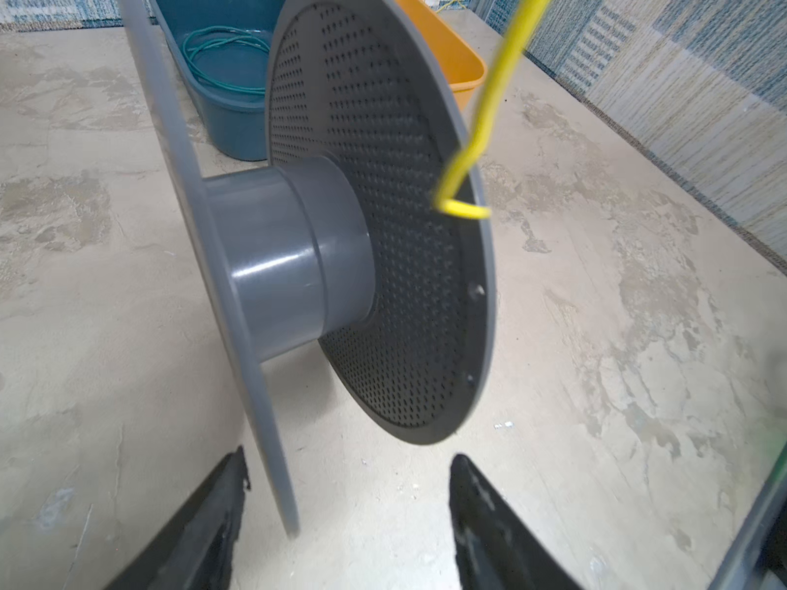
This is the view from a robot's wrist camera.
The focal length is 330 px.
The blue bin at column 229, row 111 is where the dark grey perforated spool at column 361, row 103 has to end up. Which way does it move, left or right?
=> left
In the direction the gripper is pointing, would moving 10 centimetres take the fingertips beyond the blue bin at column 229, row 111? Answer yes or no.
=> no
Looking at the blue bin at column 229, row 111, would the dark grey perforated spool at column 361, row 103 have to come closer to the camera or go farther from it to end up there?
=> farther
